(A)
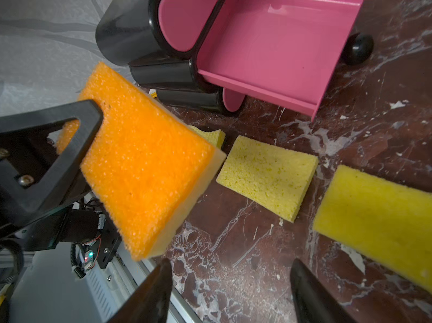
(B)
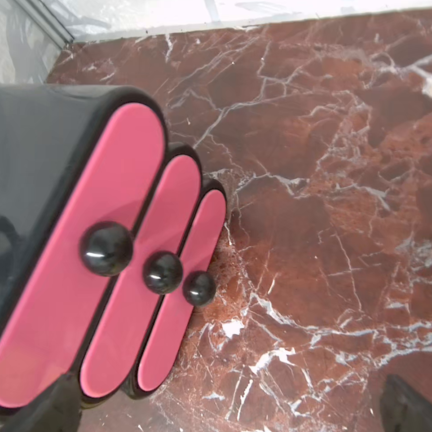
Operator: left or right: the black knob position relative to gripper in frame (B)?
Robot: left
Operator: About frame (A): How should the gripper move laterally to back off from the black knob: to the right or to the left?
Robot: left
